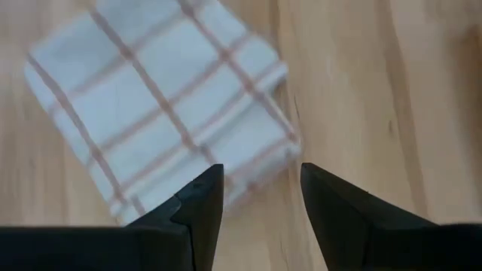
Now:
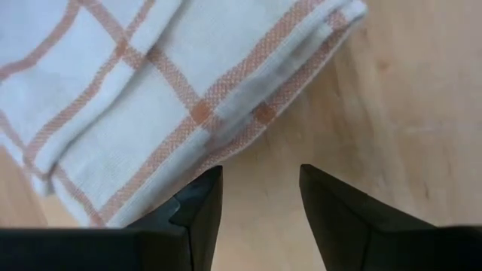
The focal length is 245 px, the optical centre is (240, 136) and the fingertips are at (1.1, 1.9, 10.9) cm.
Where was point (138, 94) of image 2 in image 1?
[186, 168]
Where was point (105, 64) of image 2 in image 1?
[174, 146]
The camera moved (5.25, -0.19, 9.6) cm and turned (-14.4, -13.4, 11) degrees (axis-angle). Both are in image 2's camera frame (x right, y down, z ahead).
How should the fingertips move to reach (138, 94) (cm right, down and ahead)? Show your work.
In image 1: (186, 168)
Lens distortion: small
Without the rotation = (186, 168) rotated by (14.4, 13.4, -11) degrees = (245, 110)
Parallax in x = 245 - 138 = 107 px
Pixels from centre = 245 - 240 = 5 px
Depth = (focal length * move right - pixels from centre * move ahead) / parallax = (245 * 5.25 - 5 * 9.6) / 107 = (1286.25 - 48) / 107 = 1238.25 / 107 = 11.6 cm
Right of the camera = (x - centre x) * depth / focal length = (138 - 240) * 11.6 / 245 = -4.8 cm
Down from the camera = (y - centre y) * depth / focal length = (94 - 136) * 11.6 / 245 = -2.0 cm
Offset = (right, down, depth) - fingertips = (-4.8, -2.0, 11.6) - (1.1, 1.9, 10.9) = (-5.9, -3.9, 0.7) cm
If I closed now, would that point be between the fingertips? no
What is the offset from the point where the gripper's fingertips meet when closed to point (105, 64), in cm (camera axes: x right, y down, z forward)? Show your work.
In image 1: (174, 146)
Lens distortion: small
Without the rotation = (174, 146) rotated by (14.4, 13.4, -11) degrees = (229, 91)
Parallax in x = 229 - 105 = 124 px
Pixels from centre = 229 - 240 = -11 px
Depth = (focal length * move right - pixels from centre * move ahead) / parallax = (245 * 5.25 - (-11) * 9.6) / 124 = (1286.25 - (-105.6)) / 124 = 1391.85 / 124 = 11.2 cm
Right of the camera = (x - centre x) * depth / focal length = (105 - 240) * 11.2 / 245 = -6.2 cm
Down from the camera = (y - centre y) * depth / focal length = (64 - 136) * 11.2 / 245 = -3.3 cm
Offset = (right, down, depth) - fingertips = (-6.2, -3.3, 11.2) - (1.1, 1.9, 10.9) = (-7.3, -5.2, 0.3) cm
If I closed now, would that point be between the fingertips? no
